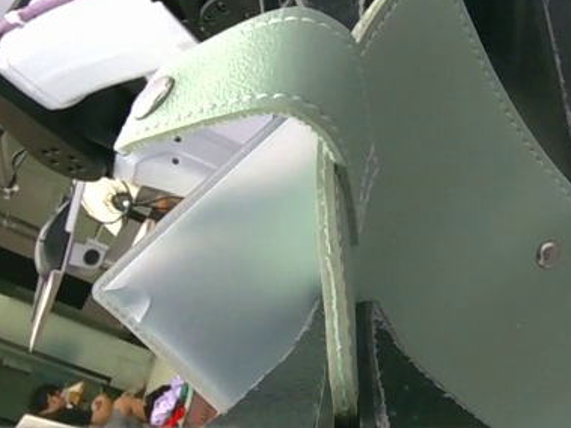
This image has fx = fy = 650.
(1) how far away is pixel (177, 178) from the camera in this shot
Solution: Depth: 0.539 metres.
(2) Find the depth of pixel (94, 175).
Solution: Looks like 0.529 metres.
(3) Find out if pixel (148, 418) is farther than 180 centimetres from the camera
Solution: Yes.
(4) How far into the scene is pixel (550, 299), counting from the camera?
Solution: Its depth is about 0.166 metres.
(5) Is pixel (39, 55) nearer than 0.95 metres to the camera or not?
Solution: Yes.
